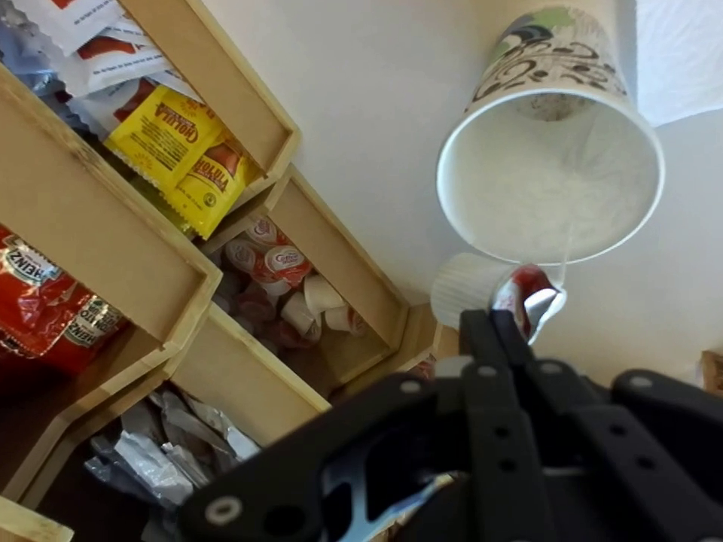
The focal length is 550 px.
### Please tell me the depth of the cup at (545, 181) as seen from the camera.
~28.0 cm

